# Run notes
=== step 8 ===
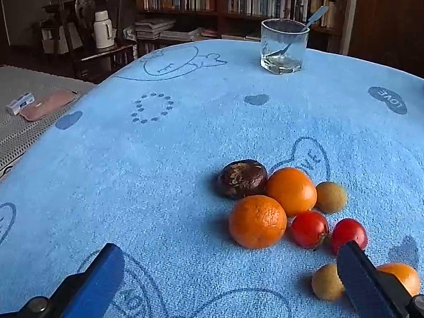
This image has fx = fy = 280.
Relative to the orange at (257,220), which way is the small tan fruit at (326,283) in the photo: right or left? right
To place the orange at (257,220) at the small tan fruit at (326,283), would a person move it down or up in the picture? down
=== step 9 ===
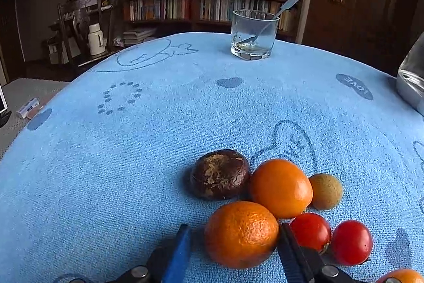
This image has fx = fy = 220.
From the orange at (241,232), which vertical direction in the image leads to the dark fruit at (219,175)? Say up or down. up
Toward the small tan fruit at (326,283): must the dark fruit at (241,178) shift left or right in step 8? right
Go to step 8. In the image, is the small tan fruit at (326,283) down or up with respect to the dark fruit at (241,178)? down
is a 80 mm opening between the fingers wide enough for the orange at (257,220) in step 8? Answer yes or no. yes
